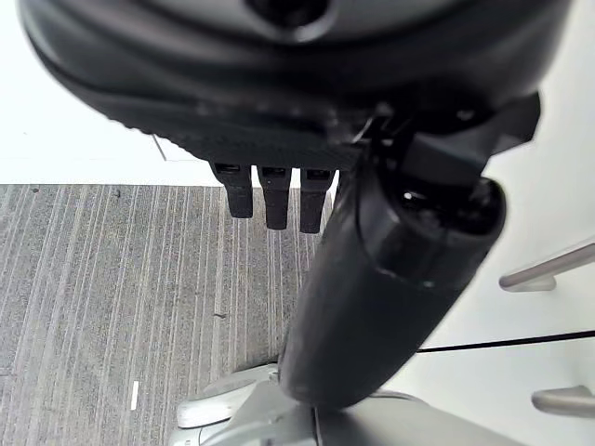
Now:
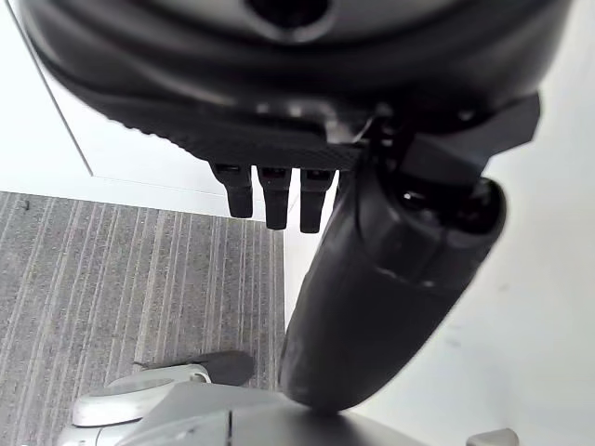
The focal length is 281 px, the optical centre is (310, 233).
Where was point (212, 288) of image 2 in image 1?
[272, 251]
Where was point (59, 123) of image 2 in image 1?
hidden
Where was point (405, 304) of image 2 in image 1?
on the gripper
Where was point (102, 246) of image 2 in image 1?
[179, 221]
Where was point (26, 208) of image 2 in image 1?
[118, 196]
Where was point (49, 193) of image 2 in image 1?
[133, 182]
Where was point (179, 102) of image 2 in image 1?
on the gripper
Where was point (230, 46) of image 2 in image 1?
on the gripper
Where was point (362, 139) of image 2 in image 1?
on the gripper
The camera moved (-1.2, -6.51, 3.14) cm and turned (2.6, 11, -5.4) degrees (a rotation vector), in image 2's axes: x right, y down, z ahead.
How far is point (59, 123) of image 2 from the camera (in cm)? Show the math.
In image 1: hidden, so can't triangulate
Estimated depth ≈ 43.7 cm
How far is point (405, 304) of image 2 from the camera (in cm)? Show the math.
In image 1: it moves with the camera, so can't triangulate
Estimated depth ≈ 6.3 cm
